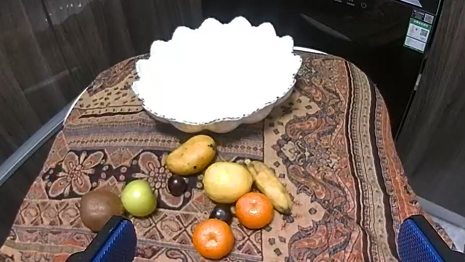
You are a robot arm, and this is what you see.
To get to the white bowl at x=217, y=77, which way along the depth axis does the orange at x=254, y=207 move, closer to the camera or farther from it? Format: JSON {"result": "farther"}
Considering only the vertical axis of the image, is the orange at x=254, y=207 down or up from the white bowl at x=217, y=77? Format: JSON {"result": "down"}
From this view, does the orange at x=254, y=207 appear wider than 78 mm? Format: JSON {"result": false}
